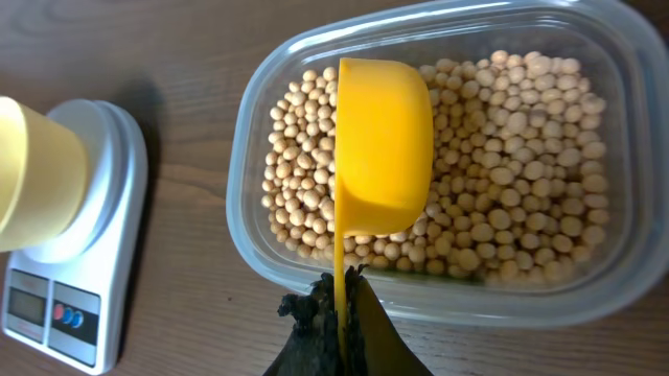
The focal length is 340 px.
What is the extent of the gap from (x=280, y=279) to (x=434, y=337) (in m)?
0.092

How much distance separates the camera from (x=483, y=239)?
130mm

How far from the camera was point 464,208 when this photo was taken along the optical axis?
13.8 centimetres

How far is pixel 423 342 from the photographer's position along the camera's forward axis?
0.178 m

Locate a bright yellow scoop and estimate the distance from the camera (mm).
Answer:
(382, 146), 100 mm

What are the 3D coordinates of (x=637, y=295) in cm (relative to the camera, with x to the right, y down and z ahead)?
(8.3, 3.0, 9.1)

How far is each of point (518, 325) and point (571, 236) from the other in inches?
1.57

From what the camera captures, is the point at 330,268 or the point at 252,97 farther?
the point at 252,97

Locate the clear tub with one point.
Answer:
(261, 115)

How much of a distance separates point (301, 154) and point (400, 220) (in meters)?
0.070

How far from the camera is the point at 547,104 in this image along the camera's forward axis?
0.132 metres

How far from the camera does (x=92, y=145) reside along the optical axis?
26.8cm

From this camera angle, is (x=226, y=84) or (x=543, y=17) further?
(x=226, y=84)

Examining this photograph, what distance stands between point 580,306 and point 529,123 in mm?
68

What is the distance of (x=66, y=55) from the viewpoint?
0.396 m

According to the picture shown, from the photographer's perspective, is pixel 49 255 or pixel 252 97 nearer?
pixel 252 97

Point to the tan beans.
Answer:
(502,198)

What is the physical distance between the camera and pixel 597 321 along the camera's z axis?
0.493 feet

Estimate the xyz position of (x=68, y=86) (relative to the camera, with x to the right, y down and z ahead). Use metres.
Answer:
(-0.298, -0.114, 0.380)

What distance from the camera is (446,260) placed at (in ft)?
0.440
